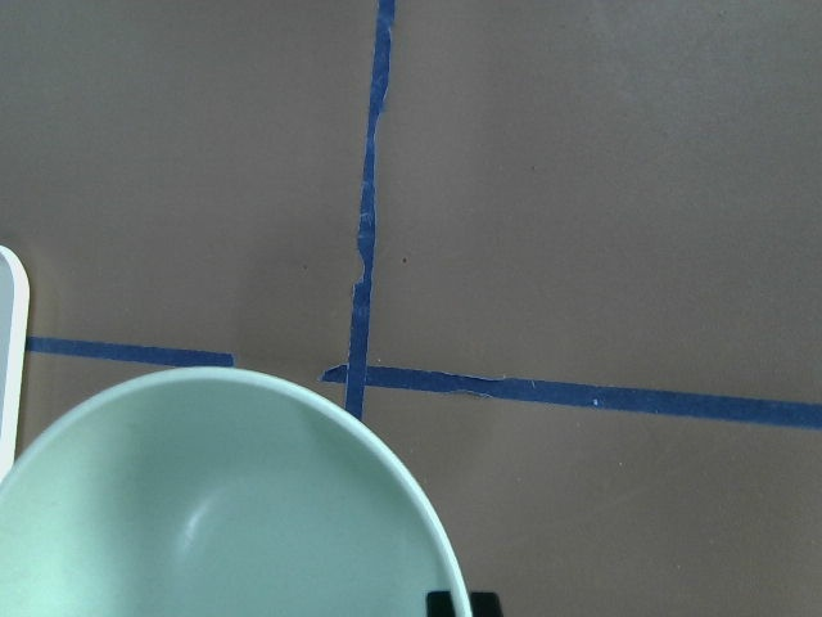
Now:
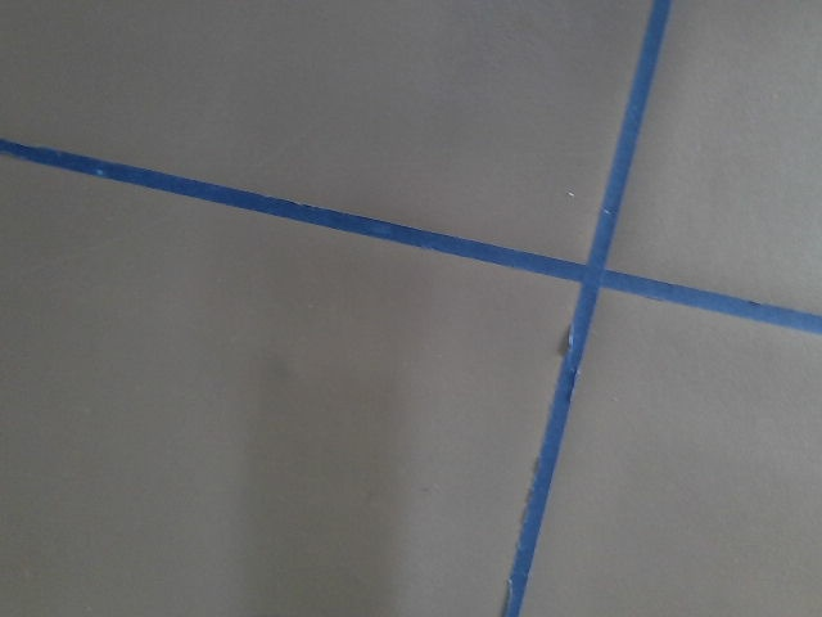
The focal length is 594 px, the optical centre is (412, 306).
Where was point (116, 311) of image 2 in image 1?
[657, 595]
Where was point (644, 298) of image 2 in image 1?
out of view
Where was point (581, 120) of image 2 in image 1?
out of view
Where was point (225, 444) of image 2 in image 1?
out of view
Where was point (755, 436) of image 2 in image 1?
out of view
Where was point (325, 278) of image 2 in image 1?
out of view
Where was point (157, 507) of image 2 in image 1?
out of view
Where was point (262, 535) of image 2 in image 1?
out of view
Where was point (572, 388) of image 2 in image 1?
out of view
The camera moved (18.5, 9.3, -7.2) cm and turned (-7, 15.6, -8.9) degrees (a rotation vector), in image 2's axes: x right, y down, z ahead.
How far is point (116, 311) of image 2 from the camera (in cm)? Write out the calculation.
In image 1: (657, 595)
Lens distortion: small
With the camera's turn undone = (657, 595) rotated by (7, -15.6, 8.9) degrees = (440, 514)
Parallax in x = 440 − 116 = 324 px
Pixels from centre = 440 − 412 = 28 px
Depth = (focal length × move right − pixels from centre × move ahead) / parallax = (594 × 18.5 − 28 × (-7.2)) / 324 = (10989 − (-201.6)) / 324 = 11190.6 / 324 = 34.5 cm
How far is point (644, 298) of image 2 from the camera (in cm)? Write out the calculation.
In image 1: out of view, so can't triangulate
Depth by eye ≈ 32.9 cm
